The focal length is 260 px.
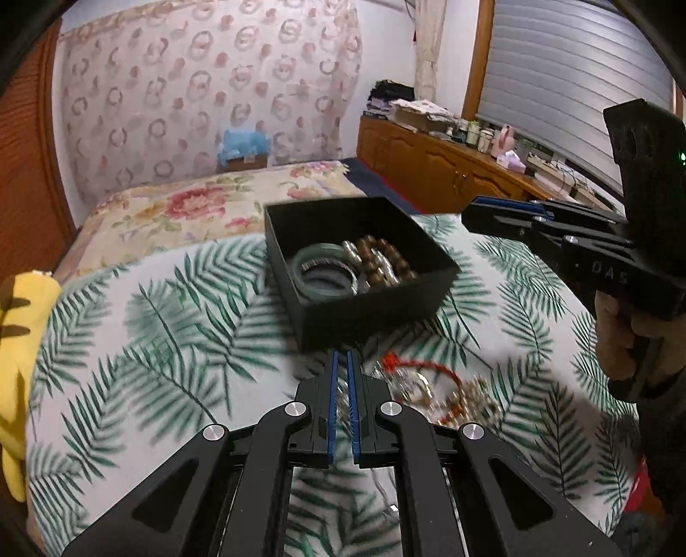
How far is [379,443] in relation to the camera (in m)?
0.069

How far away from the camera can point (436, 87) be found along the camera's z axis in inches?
60.70

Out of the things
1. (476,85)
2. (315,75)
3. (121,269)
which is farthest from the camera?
(315,75)

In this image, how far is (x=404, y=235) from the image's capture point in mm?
247

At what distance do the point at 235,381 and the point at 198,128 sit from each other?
6.498 ft

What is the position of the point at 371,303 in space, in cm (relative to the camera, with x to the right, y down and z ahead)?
(1.9, 0.8, 17.0)

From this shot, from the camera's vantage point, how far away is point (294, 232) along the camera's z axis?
0.819ft

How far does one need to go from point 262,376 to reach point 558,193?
1.627 meters

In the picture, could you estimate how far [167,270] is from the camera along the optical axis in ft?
0.745

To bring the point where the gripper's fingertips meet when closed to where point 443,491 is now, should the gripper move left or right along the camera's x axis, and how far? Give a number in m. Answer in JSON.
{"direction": "right", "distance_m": 0.024}

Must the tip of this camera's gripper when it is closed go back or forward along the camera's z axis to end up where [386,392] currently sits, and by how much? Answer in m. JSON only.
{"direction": "back", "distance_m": 0.038}

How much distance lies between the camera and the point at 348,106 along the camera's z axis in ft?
5.817

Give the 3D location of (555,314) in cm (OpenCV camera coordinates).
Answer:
(26.9, 2.9, 25.1)

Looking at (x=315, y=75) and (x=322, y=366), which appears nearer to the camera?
(x=322, y=366)

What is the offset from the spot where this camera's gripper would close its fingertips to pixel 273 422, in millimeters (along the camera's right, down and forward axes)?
(-21, 6, -58)

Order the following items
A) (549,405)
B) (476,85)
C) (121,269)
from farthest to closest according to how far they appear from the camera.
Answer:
(476,85) > (121,269) > (549,405)

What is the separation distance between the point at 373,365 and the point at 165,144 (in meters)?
2.039

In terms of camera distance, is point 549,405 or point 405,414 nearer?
point 405,414

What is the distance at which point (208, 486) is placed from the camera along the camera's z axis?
45mm

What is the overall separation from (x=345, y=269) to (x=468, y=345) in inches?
5.16

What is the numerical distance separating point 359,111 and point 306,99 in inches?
19.46

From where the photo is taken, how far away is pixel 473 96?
1339 millimetres

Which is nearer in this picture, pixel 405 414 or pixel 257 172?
pixel 405 414

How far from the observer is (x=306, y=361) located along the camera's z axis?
0.601ft

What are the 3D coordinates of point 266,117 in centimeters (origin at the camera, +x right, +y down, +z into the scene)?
(-57.0, -129.5, 159.6)

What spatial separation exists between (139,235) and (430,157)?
1603 mm

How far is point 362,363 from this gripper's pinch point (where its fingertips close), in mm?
61
